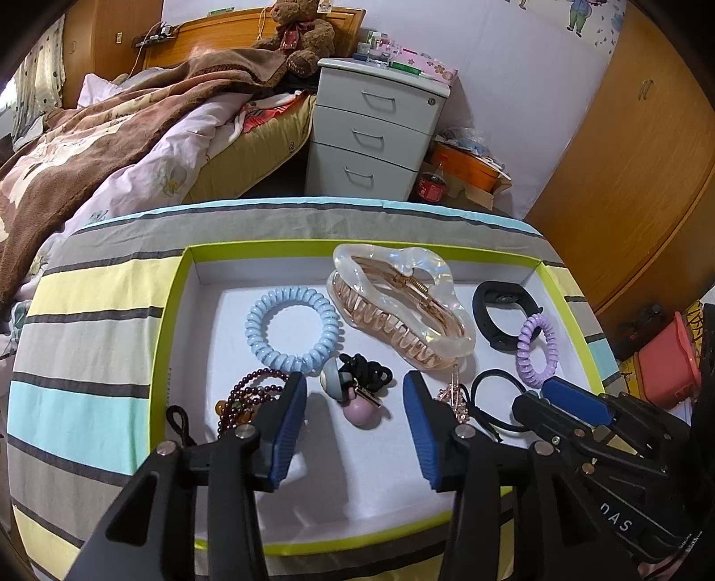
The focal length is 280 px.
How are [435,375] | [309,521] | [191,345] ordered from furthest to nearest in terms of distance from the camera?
[435,375]
[191,345]
[309,521]

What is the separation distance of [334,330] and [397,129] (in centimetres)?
79.9

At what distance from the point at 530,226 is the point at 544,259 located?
0.069 metres

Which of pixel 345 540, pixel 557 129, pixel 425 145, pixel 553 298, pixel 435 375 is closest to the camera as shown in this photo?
pixel 345 540

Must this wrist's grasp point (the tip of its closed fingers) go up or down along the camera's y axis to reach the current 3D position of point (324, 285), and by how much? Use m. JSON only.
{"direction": "up", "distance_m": 0.049}

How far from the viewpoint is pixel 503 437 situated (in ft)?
0.455

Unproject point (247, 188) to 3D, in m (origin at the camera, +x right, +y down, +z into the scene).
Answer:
(-0.285, -0.321, 0.652)

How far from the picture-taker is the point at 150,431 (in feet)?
0.260

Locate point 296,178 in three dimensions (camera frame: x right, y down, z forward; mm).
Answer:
(-226, -512, 995)

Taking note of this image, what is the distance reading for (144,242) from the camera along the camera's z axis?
6.61 inches

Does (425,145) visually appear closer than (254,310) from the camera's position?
No

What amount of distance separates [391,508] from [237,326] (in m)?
0.128

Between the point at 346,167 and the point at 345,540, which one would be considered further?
the point at 346,167

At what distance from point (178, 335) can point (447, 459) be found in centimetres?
13.2

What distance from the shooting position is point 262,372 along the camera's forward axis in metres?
0.132

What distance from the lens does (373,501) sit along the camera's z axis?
4.29 inches

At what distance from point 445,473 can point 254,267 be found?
5.70 inches

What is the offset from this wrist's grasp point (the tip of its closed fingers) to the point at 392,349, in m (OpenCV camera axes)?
(0.023, -0.010, 0.028)

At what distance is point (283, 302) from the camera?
16.0 cm

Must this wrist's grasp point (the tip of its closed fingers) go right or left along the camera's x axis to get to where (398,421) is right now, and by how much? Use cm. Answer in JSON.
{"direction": "right", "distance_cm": 2.4}

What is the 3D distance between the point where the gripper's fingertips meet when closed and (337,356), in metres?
0.021

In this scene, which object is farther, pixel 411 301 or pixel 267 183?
pixel 267 183

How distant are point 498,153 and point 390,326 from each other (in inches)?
51.27

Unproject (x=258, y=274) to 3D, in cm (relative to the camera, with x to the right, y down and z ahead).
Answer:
(-5.8, -2.1, 16.1)

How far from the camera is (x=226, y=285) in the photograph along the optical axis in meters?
0.159

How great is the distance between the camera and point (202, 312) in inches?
5.74

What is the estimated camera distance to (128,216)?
0.598 ft
